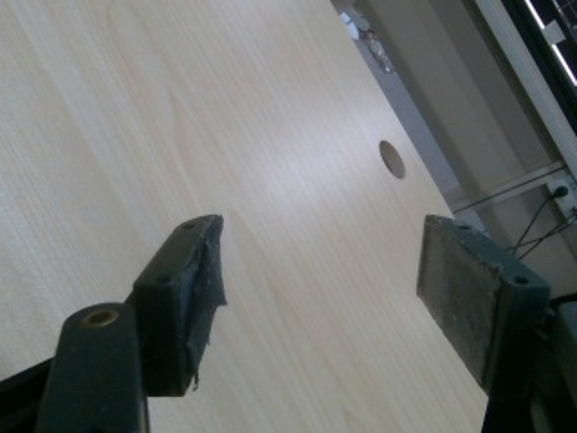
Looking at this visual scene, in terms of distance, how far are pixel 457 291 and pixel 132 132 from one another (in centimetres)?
19.7

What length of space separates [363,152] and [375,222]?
0.271 ft

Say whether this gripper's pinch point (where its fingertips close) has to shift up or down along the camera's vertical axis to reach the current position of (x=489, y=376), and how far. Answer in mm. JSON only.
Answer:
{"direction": "down", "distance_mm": 24}

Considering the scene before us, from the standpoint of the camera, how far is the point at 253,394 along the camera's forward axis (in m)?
0.22

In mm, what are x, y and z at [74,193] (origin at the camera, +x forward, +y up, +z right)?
(187, 11, -103)

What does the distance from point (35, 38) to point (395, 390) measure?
334 millimetres

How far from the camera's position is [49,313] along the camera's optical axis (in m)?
0.16

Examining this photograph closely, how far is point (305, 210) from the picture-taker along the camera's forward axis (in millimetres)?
311

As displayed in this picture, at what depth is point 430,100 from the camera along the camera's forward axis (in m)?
1.20

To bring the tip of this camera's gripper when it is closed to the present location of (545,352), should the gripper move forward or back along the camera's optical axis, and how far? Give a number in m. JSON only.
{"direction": "back", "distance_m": 0.045}

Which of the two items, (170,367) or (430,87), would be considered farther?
(430,87)

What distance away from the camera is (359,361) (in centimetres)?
29.1

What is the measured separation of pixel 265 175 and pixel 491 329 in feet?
0.76

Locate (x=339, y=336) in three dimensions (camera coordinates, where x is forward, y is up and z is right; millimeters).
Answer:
(286, -87, 37)

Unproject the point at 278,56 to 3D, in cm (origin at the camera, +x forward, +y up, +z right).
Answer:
(36.9, 15.1, -0.9)

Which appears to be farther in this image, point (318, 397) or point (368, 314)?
point (368, 314)

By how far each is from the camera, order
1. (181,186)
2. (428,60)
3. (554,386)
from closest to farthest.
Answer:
(554,386) → (181,186) → (428,60)

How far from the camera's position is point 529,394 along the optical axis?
0.07 meters

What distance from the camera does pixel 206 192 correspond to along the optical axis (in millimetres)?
246

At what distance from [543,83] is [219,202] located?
0.92 m

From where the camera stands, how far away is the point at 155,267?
7.4 centimetres

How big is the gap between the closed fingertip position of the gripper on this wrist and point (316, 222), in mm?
204

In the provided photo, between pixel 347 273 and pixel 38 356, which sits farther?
pixel 347 273

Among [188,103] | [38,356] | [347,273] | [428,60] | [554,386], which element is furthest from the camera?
[428,60]

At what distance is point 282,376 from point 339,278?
3.89 inches

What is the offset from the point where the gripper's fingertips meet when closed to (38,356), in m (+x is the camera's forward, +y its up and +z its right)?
(0.041, -0.049, -0.107)

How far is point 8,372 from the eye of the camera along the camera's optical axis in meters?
0.15
